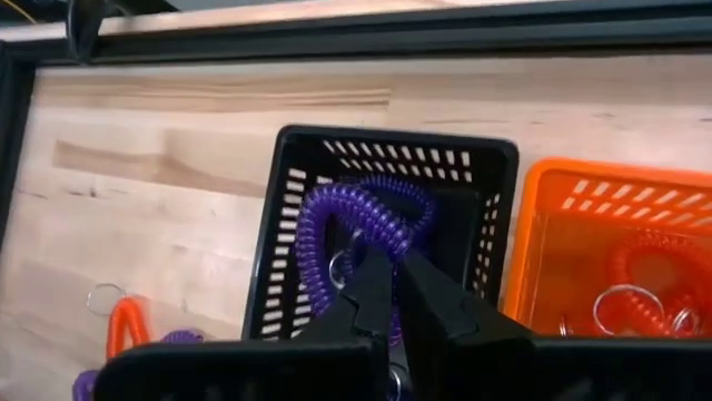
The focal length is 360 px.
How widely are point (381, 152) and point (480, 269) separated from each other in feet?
0.25

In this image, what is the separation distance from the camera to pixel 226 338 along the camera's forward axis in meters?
0.24

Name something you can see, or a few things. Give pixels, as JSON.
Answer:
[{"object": "purple spring keychain", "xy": [347, 235]}]

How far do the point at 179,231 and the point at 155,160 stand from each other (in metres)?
0.06

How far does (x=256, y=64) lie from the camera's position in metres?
0.26

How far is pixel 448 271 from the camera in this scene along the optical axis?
0.19m

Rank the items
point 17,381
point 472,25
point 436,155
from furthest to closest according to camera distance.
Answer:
1. point 17,381
2. point 472,25
3. point 436,155

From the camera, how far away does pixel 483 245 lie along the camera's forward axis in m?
0.18

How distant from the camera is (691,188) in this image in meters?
0.12

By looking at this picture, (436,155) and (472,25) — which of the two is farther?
(472,25)

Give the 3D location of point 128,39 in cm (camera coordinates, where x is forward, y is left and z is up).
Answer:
(29.5, 19.3, 13.4)

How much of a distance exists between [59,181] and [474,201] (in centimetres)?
36.3

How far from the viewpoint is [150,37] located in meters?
0.29

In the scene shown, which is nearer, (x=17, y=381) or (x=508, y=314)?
(x=508, y=314)

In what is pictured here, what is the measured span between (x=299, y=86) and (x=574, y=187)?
0.18 meters

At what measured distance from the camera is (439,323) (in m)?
0.06

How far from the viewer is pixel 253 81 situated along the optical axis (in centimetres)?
25.9

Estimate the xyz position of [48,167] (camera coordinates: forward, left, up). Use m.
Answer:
(0.335, 0.294, 0.033)
